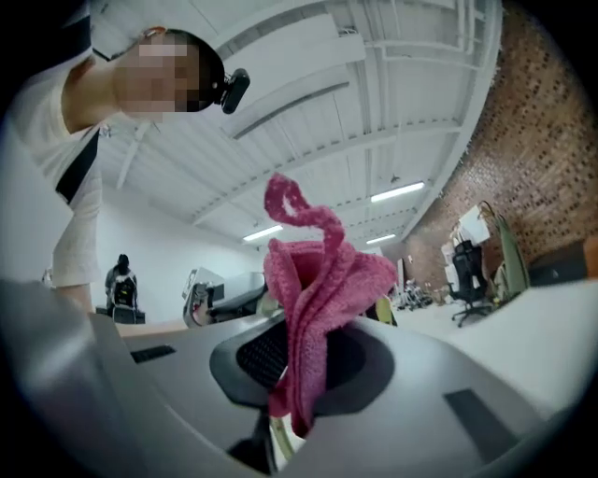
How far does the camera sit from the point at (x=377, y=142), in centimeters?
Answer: 168.2 centimeters
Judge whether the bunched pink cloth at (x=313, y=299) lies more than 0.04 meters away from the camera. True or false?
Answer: true
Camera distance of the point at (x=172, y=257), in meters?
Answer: 2.363 meters
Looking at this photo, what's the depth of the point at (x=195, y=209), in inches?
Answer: 108.6 inches
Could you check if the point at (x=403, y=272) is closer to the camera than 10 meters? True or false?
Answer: true
